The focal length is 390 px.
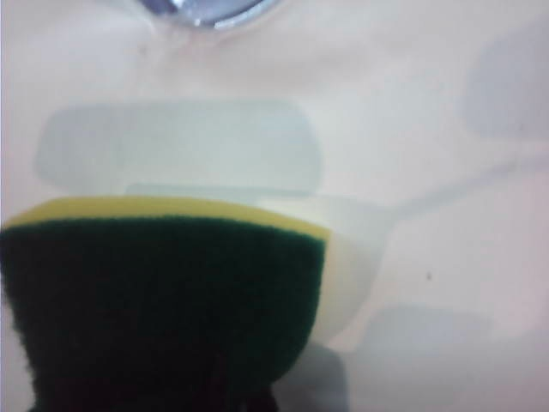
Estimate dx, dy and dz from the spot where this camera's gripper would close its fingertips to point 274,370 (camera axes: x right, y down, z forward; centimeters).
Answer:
(0.8, 0.5, 0.3)

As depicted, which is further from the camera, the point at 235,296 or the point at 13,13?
the point at 13,13

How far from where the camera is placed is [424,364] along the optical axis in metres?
0.093

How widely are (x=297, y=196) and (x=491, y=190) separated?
0.046 meters

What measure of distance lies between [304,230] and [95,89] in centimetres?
7.5

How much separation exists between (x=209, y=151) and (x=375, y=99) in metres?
0.046

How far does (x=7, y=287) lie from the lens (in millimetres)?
121

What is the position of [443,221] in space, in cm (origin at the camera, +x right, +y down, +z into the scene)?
(3.9, 0.4, 9.3)

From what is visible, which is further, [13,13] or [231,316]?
[13,13]

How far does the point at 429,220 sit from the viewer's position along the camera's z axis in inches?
3.69

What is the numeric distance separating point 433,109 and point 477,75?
12 millimetres

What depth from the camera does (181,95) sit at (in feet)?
0.359

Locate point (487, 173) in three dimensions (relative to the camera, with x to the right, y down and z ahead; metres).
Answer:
(0.048, -0.007, 0.091)

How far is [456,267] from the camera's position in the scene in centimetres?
9.2

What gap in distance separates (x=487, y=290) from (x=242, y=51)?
86 millimetres

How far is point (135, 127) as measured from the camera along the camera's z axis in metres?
0.112

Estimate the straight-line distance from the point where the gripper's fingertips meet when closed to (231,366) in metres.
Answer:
0.004

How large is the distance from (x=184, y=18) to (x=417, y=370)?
0.109 meters

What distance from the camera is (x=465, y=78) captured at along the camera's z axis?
93mm

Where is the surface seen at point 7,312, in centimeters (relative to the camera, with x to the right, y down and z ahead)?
(-8.4, 3.3, 12.1)

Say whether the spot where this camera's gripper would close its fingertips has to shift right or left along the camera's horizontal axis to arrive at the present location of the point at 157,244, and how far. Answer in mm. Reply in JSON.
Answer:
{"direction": "left", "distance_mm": 24}

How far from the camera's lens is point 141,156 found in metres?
0.111

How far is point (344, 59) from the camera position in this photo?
100 mm
